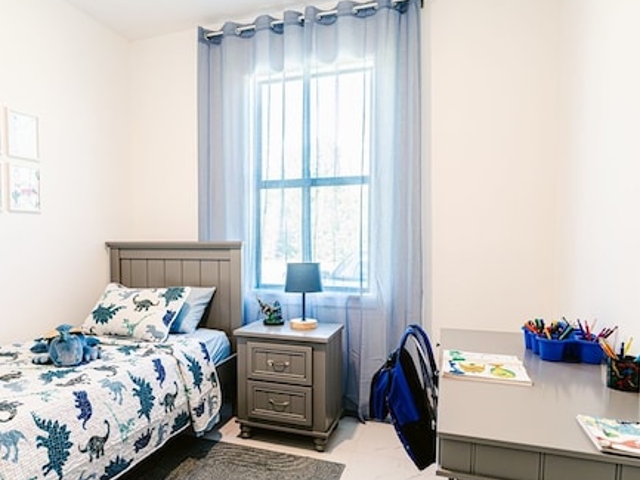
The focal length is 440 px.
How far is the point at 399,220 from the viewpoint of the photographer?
9.42 ft

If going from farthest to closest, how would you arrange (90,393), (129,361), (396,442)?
1. (396,442)
2. (129,361)
3. (90,393)

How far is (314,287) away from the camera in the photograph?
2696mm

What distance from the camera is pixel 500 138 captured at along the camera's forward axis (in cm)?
283

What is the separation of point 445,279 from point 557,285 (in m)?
0.60

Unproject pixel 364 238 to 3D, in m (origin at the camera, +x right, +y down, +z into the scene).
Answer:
(0.27, 0.00, 2.91)

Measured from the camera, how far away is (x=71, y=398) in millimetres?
1593

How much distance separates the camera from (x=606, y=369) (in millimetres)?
1566

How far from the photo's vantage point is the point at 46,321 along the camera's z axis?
2.63 m

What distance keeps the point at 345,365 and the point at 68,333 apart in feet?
5.65

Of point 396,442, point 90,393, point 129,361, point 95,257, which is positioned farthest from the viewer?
point 95,257

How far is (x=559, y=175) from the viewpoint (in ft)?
8.83

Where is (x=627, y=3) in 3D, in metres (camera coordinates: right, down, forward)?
(1.08, -0.83, 1.77)

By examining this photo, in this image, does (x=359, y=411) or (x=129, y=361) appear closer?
(x=129, y=361)

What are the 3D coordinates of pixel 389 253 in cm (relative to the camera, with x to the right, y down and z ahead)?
(43, 9, 288)

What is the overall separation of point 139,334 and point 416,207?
186 cm

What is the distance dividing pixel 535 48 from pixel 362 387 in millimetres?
2273

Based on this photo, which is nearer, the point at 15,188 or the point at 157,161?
the point at 15,188

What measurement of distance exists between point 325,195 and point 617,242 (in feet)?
5.38

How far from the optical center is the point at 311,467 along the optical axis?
224cm

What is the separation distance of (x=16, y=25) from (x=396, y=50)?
2283mm

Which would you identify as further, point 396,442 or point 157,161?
point 157,161

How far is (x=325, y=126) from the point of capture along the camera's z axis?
9.87ft
